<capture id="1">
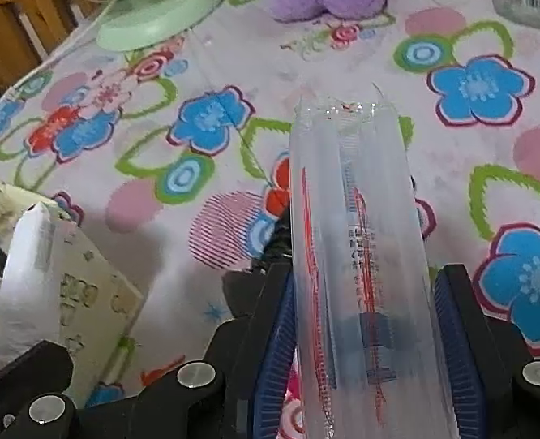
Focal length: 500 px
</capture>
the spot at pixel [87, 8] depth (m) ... 0.705
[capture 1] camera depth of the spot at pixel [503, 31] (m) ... 0.390
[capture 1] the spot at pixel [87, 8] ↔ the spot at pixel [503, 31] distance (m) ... 0.616
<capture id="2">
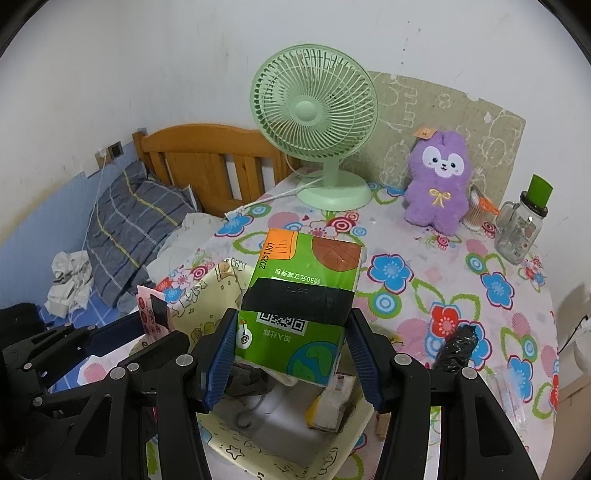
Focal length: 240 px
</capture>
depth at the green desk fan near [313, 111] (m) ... 0.324
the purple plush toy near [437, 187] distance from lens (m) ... 0.387
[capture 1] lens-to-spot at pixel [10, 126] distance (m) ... 0.516
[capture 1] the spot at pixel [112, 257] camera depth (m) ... 0.349
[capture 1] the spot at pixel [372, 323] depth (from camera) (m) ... 0.117
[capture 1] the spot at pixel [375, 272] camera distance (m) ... 0.121
